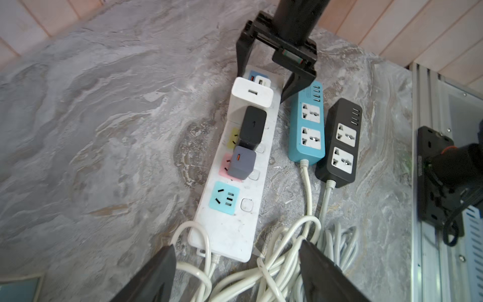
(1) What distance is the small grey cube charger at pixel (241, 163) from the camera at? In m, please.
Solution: Around 0.206 m.
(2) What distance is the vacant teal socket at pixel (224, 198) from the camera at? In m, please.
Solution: Around 0.222 m.
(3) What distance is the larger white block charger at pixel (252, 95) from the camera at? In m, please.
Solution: Around 0.221 m.
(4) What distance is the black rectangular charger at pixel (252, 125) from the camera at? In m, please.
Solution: Around 0.213 m.
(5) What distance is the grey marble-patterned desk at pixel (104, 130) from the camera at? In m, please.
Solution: Around 0.264 m.
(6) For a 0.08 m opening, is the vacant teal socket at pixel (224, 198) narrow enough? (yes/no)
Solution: Yes.
